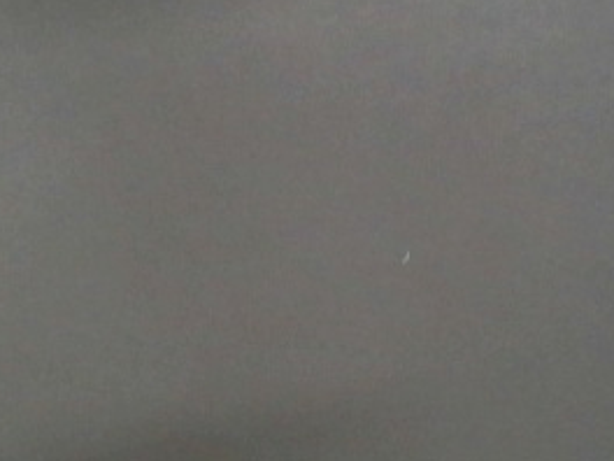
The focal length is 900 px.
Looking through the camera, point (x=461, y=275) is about 54.4 cm away.
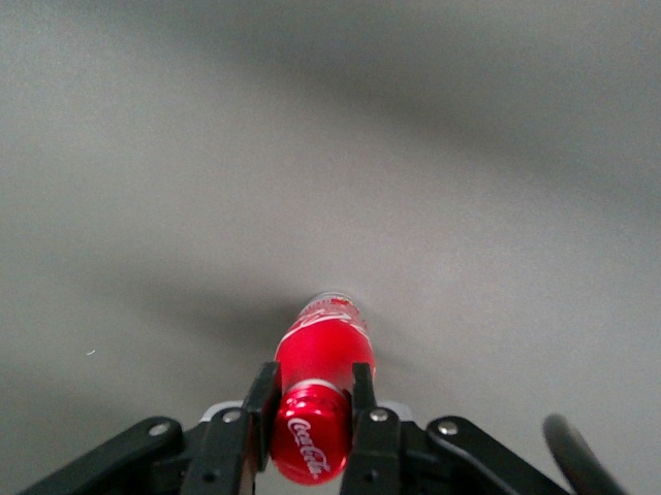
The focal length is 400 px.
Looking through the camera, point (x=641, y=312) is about 29.9 cm away.
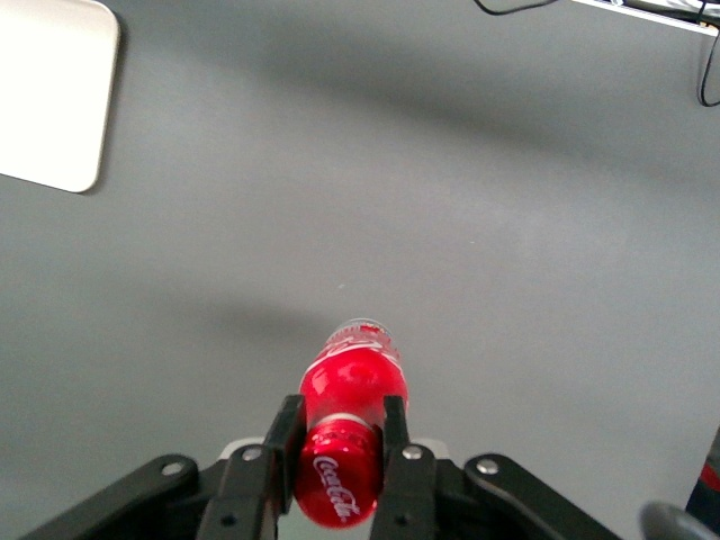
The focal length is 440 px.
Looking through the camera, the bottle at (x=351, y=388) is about 15.8 cm away.
